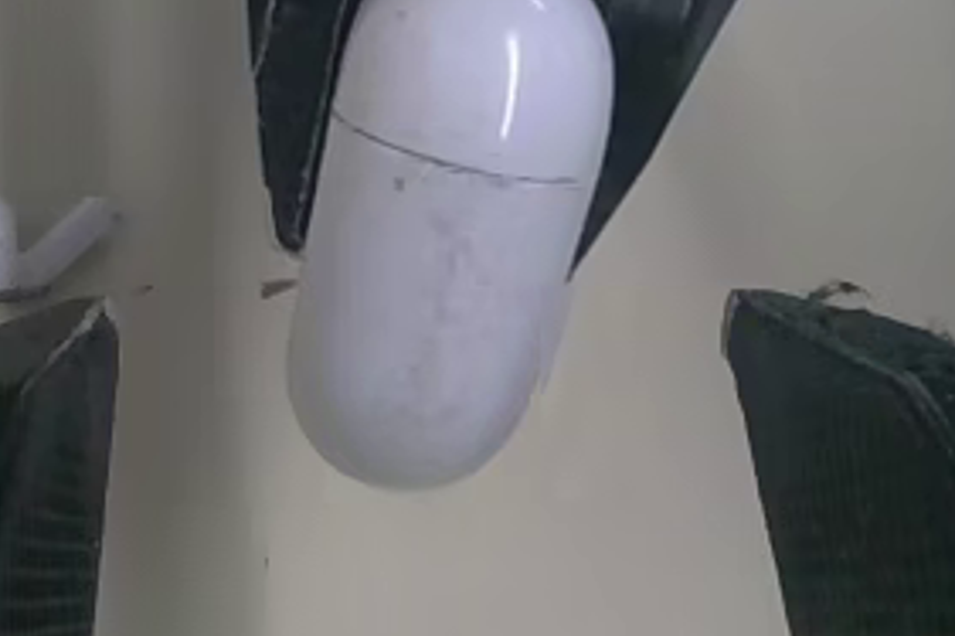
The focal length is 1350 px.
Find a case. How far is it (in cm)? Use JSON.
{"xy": [446, 198], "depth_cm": 8.9}
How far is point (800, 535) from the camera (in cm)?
8.9
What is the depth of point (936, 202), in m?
0.274
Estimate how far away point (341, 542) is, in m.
0.206
